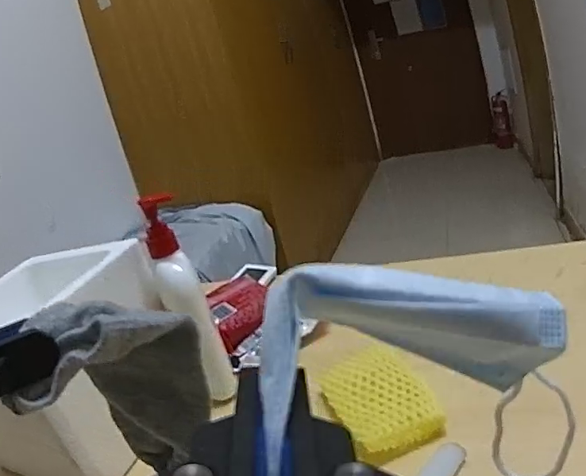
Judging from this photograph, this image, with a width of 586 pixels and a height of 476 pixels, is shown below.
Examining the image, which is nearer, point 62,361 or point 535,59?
point 62,361

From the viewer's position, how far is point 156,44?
1.75 m

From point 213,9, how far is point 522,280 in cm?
155.5

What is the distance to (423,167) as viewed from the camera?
3.73 metres

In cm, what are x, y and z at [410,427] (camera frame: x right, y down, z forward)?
(8.4, 13.3, 32.0)

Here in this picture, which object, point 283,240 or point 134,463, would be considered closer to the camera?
point 134,463

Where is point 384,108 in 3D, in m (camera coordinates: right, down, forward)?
(0.800, -1.124, 4.082)

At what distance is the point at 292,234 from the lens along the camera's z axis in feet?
6.83

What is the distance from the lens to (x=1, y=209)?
53.82 inches

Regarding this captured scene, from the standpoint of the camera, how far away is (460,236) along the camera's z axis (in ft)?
7.92

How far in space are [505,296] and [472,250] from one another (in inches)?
90.01

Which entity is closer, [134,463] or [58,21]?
[134,463]

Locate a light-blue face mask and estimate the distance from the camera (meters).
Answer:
(420, 311), 0.106 meters

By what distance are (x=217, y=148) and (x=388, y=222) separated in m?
1.34

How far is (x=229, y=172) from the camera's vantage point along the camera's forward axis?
189.3cm

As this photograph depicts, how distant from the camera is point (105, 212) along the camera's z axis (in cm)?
184.6

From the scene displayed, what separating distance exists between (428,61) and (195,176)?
2709mm

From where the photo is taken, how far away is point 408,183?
11.364 feet
